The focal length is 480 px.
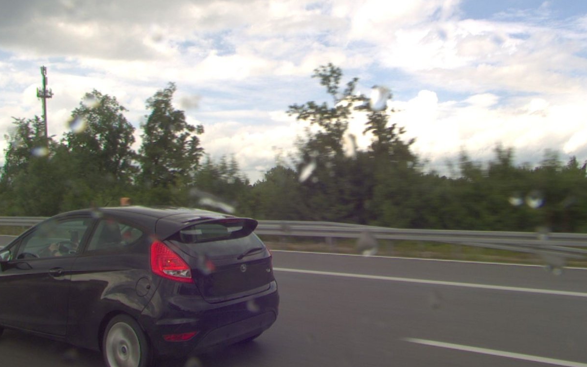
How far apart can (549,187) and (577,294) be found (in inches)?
461

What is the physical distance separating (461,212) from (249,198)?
1567 centimetres

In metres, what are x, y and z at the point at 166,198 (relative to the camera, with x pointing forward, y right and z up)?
(29.21, -7.73, -0.88)

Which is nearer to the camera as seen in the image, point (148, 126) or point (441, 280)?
point (441, 280)

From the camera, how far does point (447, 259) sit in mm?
12863

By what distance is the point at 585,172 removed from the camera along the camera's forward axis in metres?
20.5

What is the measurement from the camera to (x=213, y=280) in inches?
135

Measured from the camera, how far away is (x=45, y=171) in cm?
3468

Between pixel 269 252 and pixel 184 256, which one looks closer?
pixel 269 252

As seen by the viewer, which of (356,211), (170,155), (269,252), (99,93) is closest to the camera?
(269,252)

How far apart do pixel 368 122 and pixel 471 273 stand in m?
19.2

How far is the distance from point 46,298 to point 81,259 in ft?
1.76

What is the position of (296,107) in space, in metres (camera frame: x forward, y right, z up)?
(30.29, 0.24, 4.58)

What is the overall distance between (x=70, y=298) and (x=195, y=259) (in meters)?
1.44

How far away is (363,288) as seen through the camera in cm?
831

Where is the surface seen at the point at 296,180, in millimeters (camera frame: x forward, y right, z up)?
(23078, 144, 149)

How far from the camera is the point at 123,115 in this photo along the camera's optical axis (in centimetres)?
5318

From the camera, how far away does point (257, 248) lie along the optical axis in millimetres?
3350

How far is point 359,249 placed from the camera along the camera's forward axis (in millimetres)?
16094

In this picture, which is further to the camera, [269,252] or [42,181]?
[42,181]

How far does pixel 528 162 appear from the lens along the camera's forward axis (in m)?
18.3

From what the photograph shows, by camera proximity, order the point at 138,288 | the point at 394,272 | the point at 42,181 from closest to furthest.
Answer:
1. the point at 138,288
2. the point at 394,272
3. the point at 42,181

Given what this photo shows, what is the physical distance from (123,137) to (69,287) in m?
51.9
